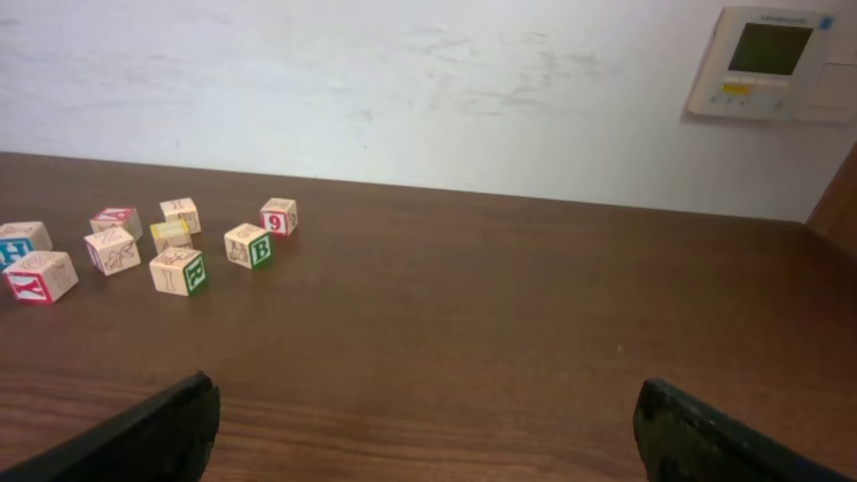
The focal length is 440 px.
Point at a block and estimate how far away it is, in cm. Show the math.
Position in the image: (40, 275)
Endpoints: (28, 255), (56, 299)
Size in pixels = √((56 - 28)² + (299 - 255)²) = 52 px
Physical size ≈ 4.2 cm
Depth = focal length × physical size / size in pixels = 440 × 4.2 / 52 = 35.5 cm
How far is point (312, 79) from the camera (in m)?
0.559
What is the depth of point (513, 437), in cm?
28.3
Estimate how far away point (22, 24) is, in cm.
53.5
